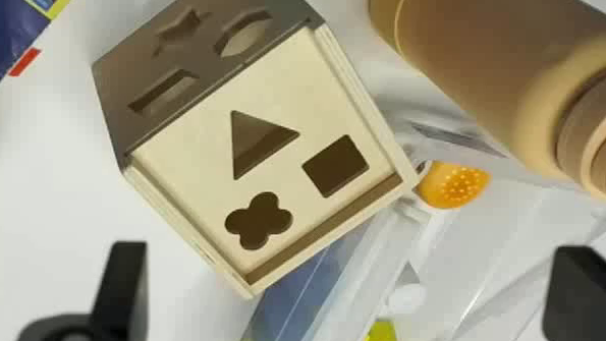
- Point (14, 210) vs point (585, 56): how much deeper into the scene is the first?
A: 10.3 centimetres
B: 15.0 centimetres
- B
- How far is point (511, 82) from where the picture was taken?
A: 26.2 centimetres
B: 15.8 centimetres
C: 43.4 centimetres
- C
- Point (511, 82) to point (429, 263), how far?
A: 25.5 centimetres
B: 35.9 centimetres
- B
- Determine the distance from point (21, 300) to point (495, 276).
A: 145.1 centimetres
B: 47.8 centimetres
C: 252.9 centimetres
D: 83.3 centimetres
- B
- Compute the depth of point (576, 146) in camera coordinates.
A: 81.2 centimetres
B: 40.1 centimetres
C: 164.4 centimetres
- B
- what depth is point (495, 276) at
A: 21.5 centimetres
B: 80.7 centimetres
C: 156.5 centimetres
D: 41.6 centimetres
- B
